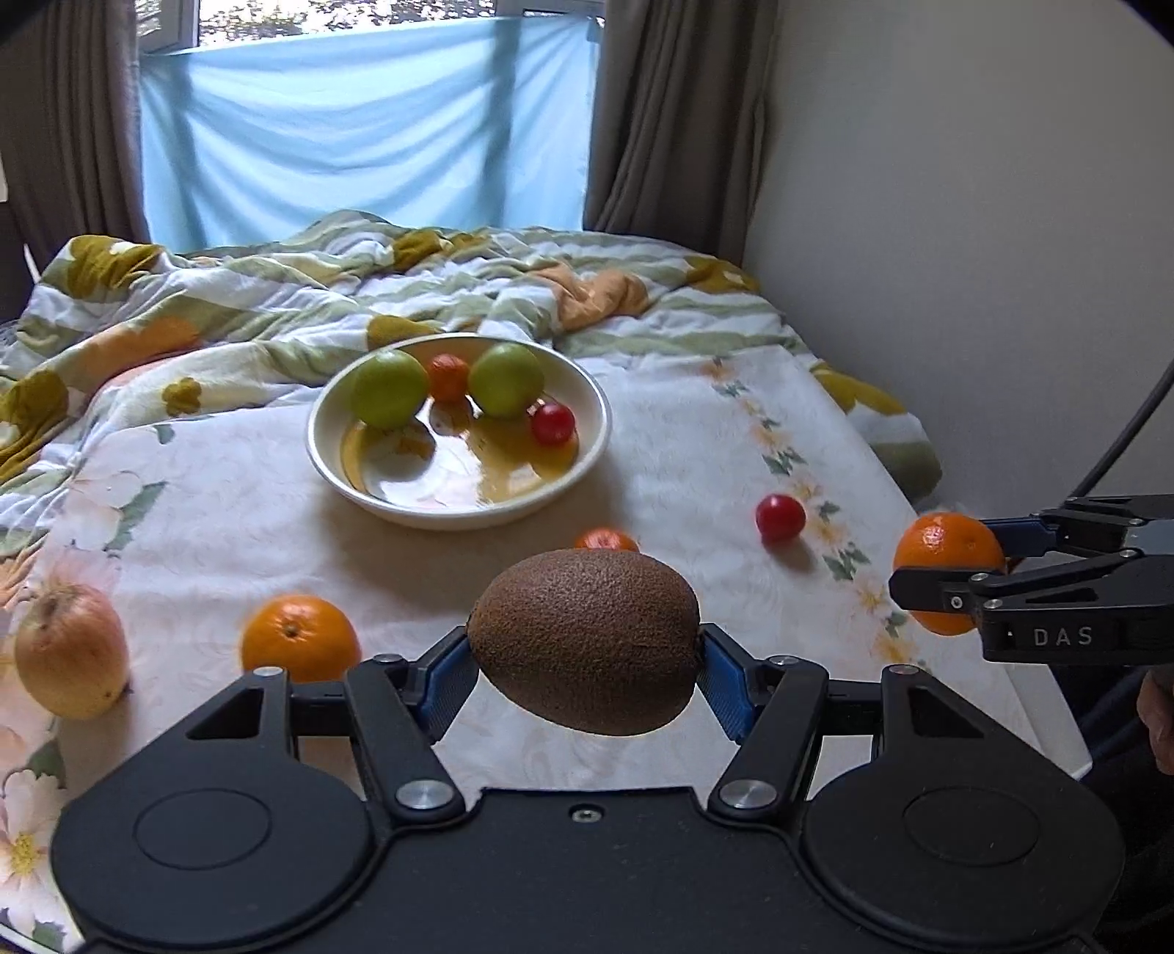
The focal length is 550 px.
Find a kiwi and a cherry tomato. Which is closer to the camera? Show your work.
Kiwi: pixel (588, 637), depth ~ 11.7 cm
Cherry tomato: pixel (780, 518), depth ~ 31.8 cm
Depths: 11.7 < 31.8
Closer: kiwi
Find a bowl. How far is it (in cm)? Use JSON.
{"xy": [332, 422], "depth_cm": 33.0}
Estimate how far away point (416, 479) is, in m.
0.32
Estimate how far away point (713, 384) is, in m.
0.45
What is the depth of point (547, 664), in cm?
11.7
